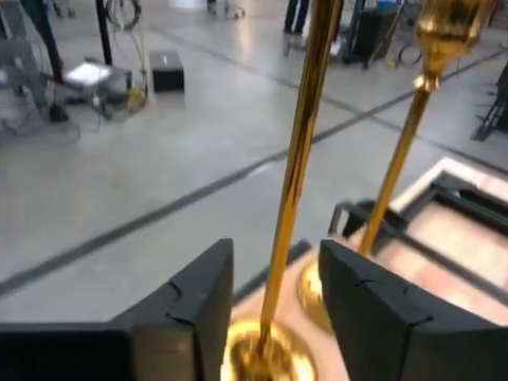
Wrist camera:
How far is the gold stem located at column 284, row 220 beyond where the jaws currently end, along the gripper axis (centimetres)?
1.4 centimetres

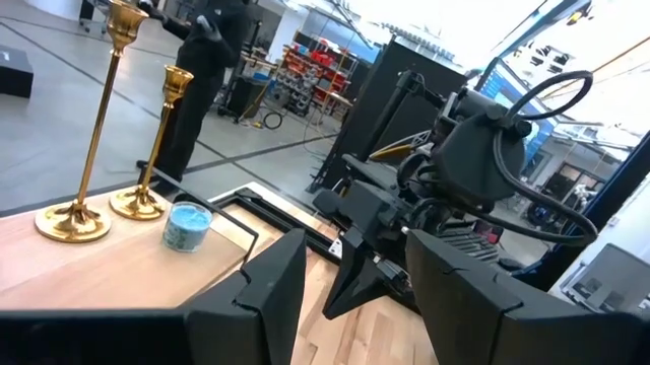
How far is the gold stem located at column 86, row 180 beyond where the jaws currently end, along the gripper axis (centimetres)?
23.4 centimetres

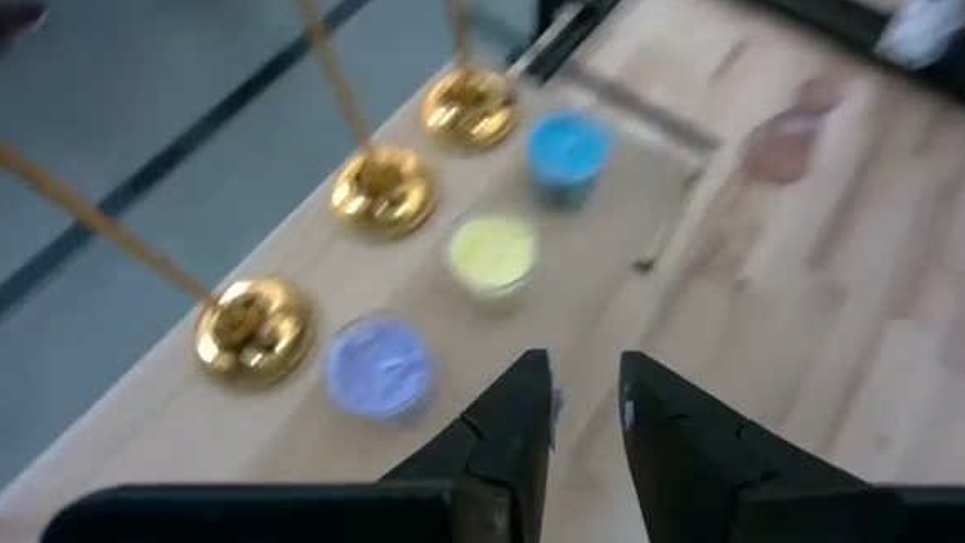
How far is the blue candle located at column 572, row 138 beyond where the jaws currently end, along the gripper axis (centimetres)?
24.5 centimetres

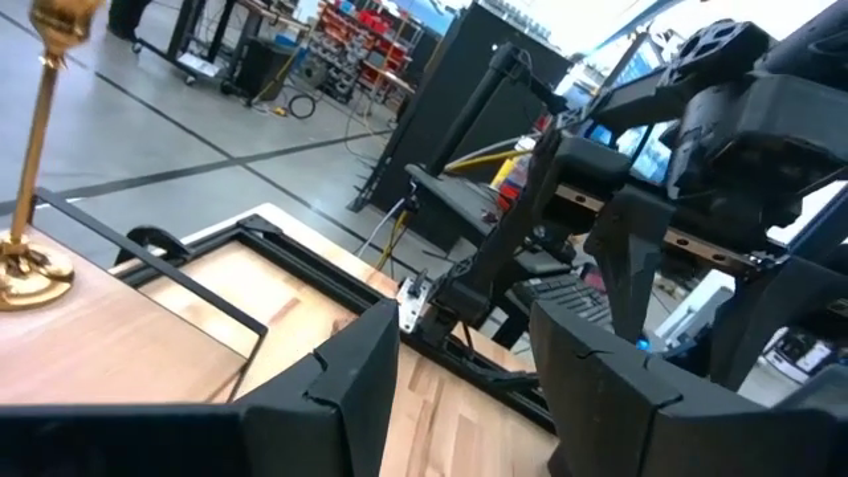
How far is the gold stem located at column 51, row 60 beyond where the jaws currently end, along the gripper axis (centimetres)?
14.7 centimetres

